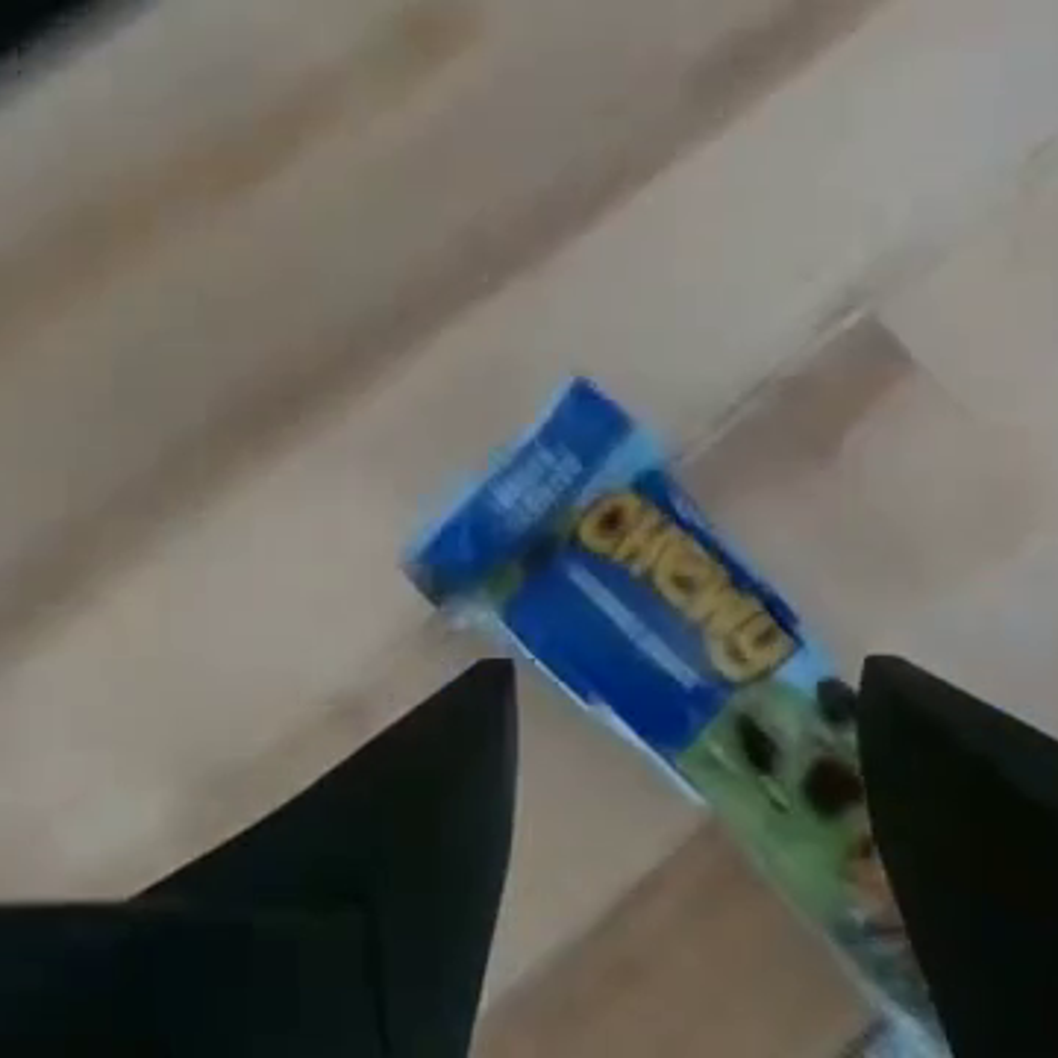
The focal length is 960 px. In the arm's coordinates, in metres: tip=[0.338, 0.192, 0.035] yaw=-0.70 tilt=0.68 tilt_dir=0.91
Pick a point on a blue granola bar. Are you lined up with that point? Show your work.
Blue granola bar: at (642, 624)
Going straight down, the gripper lands at: (686, 710)
Offset right in the picture ≈ -0.005 m
Offset up in the picture ≈ 0.011 m
Picture right, in the arm's axes = (cos(yaw), sin(yaw)) = (cos(-0.70), sin(-0.70)) = (0.765, -0.644)
Picture up, in the arm's axes = (-sin(yaw), cos(yaw)) = (0.644, 0.765)
Move = offset right · picture right + offset up · picture up = -0.005 · (0.765, -0.644) + 0.011 · (0.644, 0.765) = (0.003, 0.012) m
Target = tip + move = (0.338, 0.192) + (0.003, 0.012) = (0.341, 0.204) m
Length of the move = √(0.003² + 0.012²) = 0.012 m
Lined up (within 0.02 m)? 0.012 < 0.02, so yes
